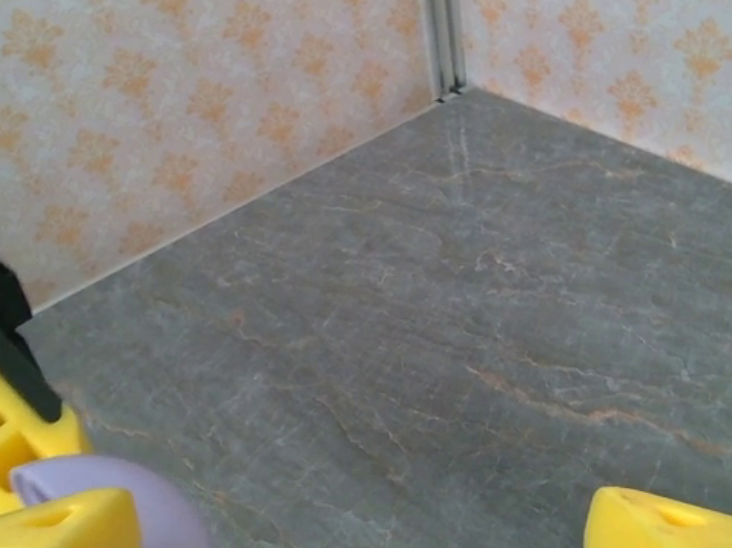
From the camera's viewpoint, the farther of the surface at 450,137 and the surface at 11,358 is the surface at 450,137.
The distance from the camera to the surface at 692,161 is 604 mm.
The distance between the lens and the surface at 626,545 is 80 mm.
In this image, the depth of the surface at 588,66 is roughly 660 mm.
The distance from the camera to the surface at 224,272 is 603 mm.
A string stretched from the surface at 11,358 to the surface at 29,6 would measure 568 mm.
